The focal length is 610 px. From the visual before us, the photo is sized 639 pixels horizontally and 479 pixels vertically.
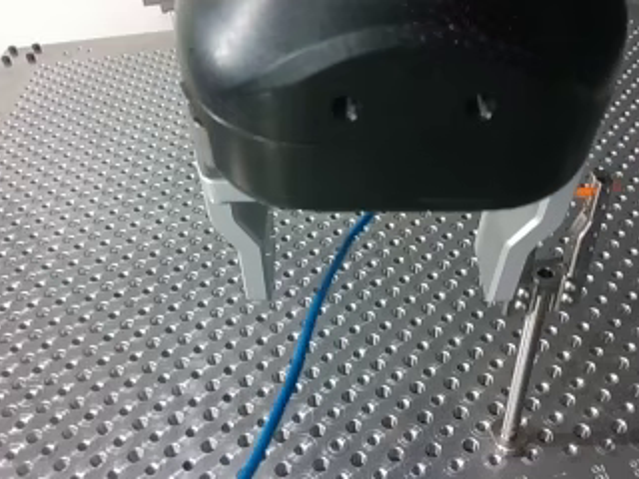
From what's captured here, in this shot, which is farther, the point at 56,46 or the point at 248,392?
the point at 56,46

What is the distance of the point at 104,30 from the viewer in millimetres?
971

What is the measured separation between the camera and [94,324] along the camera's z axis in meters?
0.412

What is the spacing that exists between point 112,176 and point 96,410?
0.254 m

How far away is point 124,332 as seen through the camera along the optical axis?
1.319 feet

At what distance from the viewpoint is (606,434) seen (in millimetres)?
316

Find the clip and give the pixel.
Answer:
(592, 186)

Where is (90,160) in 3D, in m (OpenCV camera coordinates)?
(-0.213, -0.073, 0.574)

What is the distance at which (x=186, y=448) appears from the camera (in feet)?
1.089

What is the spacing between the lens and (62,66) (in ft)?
2.447

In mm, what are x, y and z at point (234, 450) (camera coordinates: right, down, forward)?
(-46, 114, 328)

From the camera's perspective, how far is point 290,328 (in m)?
0.393

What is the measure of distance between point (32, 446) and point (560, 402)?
0.297m

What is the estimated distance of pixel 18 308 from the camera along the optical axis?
1.407ft

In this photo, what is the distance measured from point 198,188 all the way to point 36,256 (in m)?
0.137

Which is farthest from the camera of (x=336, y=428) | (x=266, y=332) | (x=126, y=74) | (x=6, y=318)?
(x=126, y=74)

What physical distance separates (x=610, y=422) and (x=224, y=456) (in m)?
0.209

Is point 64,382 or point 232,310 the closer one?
point 64,382
